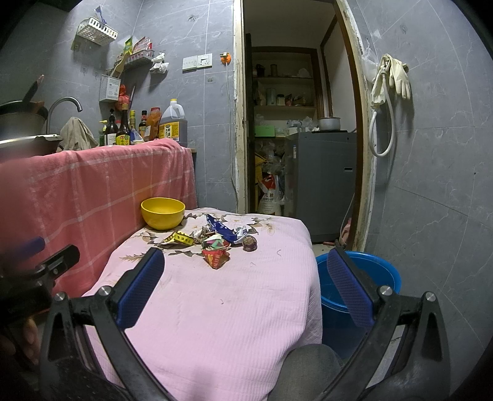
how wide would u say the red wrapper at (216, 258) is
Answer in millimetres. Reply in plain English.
The estimated width of the red wrapper at (216, 258) is 47 mm.

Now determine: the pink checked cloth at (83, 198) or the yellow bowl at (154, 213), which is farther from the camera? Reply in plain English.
Of the pink checked cloth at (83, 198) and the yellow bowl at (154, 213), the one farther from the camera is the yellow bowl.

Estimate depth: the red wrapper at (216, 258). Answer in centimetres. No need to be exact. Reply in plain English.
Relative to the camera, the red wrapper at (216, 258) sits at a depth of 33 cm.

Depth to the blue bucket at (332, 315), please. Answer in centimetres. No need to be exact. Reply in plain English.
The camera is separated from the blue bucket at (332, 315) by 31 cm.

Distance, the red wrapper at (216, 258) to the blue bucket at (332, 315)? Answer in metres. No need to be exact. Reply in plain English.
The real-world distance between the red wrapper at (216, 258) and the blue bucket at (332, 315) is approximately 0.27 m.

